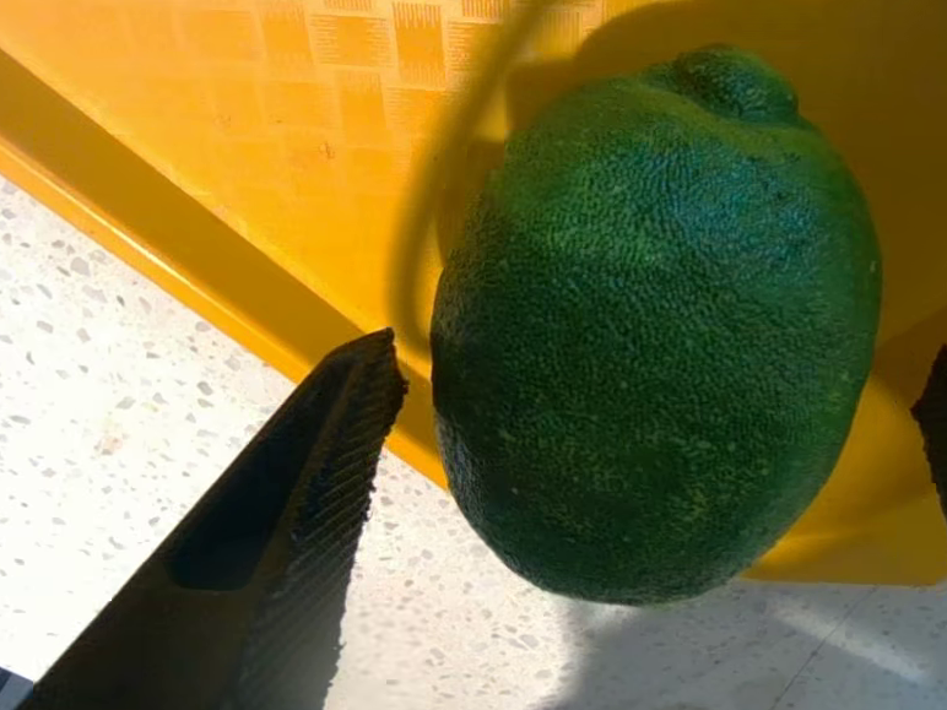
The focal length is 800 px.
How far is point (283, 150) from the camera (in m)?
0.136
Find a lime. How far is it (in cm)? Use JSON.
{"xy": [655, 329], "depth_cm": 8.7}
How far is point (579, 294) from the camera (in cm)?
8.8
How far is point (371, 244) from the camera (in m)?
0.147
